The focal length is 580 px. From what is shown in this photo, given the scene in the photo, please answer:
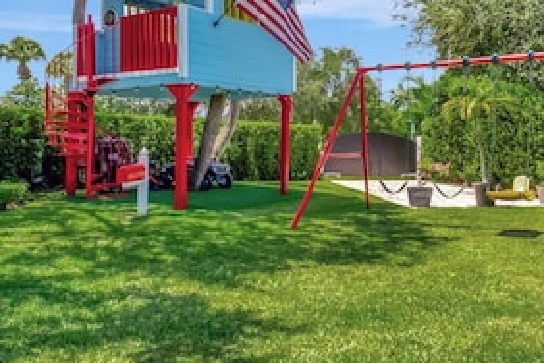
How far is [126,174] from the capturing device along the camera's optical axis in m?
10.9

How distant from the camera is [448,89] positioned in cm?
1814

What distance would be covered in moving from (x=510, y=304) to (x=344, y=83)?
126 feet

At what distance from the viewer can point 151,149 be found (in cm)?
1770

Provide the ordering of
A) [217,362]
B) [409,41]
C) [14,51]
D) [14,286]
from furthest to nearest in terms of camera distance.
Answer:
[14,51]
[409,41]
[14,286]
[217,362]

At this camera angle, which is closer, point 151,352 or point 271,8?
point 151,352

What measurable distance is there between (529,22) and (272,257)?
659 inches

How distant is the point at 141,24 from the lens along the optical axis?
1212 centimetres

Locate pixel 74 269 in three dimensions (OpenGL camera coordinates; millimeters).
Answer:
(-2068, -902, -6460)

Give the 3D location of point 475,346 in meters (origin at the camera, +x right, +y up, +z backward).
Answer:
(1.41, -1.12, -3.96)

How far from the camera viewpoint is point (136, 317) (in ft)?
15.8

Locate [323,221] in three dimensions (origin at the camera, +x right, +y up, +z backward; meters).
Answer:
(0.90, -0.64, -9.77)

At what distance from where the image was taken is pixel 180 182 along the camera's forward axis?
11.2 m

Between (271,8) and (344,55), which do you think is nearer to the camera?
(271,8)

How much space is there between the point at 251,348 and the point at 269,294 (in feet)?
4.35

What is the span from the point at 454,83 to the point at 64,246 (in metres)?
14.3

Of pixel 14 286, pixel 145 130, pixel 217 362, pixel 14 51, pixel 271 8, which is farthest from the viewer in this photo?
pixel 14 51

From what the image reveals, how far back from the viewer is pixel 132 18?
12329 millimetres

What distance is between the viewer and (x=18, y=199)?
12102mm

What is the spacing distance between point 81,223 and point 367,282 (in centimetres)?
539

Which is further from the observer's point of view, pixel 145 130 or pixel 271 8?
pixel 145 130

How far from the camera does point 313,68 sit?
43987mm

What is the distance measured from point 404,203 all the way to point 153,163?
289 inches
